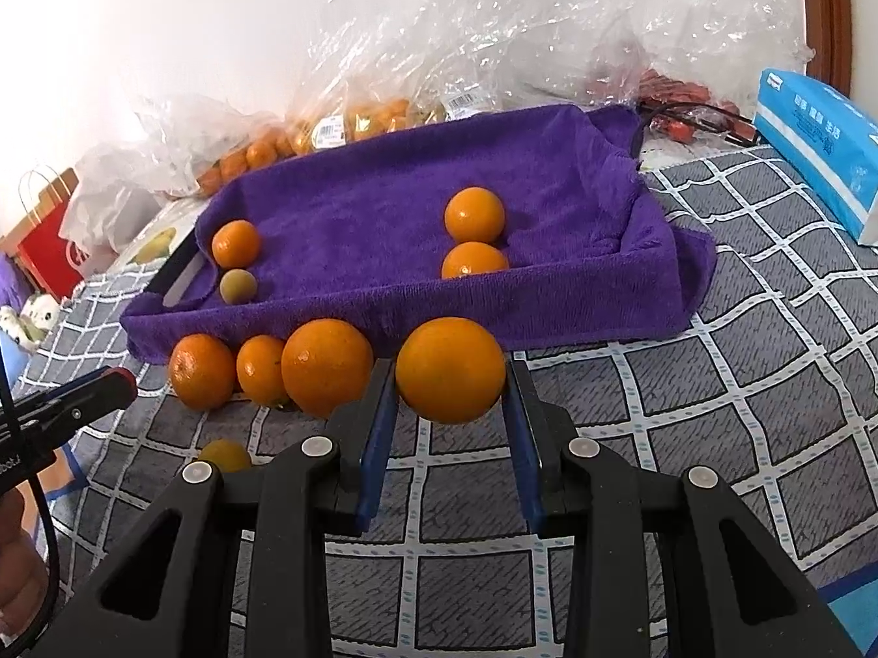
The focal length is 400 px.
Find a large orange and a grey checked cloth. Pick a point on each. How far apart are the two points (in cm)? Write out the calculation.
Large orange: pixel (451, 362), depth: about 10.2 cm
Grey checked cloth: pixel (774, 356), depth: about 12.4 cm
Gap across the image: about 13.5 cm
Depth gap = 12.4 - 10.2 = 2.2 cm
Total distance = sqrt(gap across the image^2 + depth gap^2) = sqrt(13.5^2 + 2.2^2) = 13.7 cm
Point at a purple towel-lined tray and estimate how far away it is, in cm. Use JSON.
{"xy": [357, 241], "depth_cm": 26.7}
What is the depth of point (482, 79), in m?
0.334
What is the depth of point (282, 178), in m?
0.348
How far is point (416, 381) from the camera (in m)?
0.104
